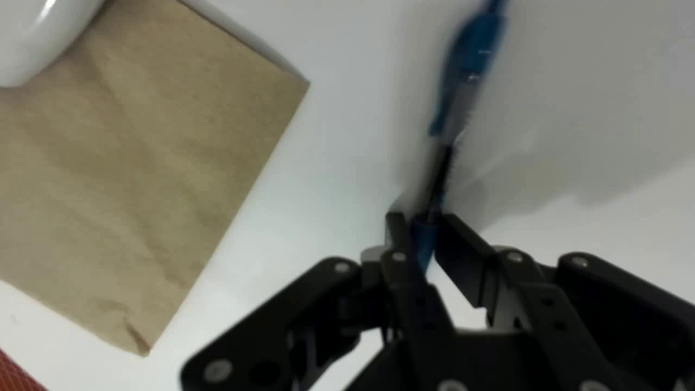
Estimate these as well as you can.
Measure how far the spot at pixel <470, 290> and the spot at pixel <170, 157> are from each other.
[1] 0.202 metres
[2] 0.130 metres
2
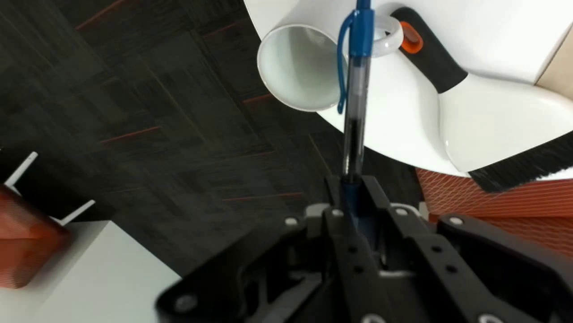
Measure how far the spot at pixel <299, 254> and the spot at pixel <168, 145> are from each other.
[1] 0.231 metres
[2] 0.934 metres
[3] 0.464 metres
[4] 1.878 metres
4
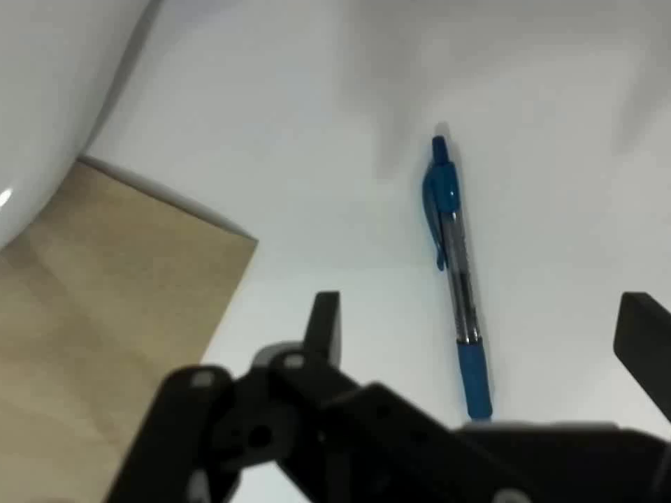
Measure how far the spot at pixel <533, 365> and the spot at pixel <627, 212> are from each other.
[1] 0.080 metres
[2] 0.044 metres
[3] 0.024 metres
[4] 0.146 metres
1
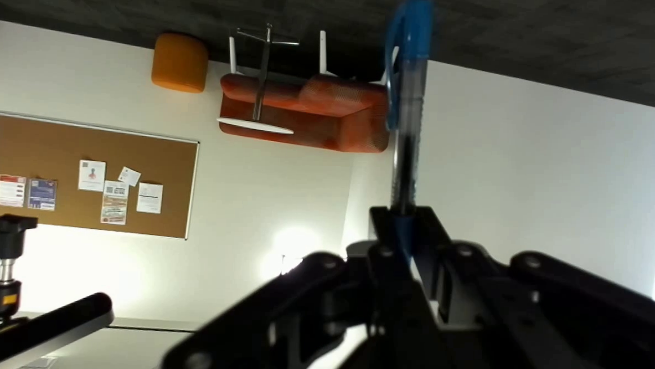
Measure how far the spot at pixel <525, 196> and the spot at pixel <618, 200> are from each other.
[1] 0.392 metres
[2] 0.814 metres
2
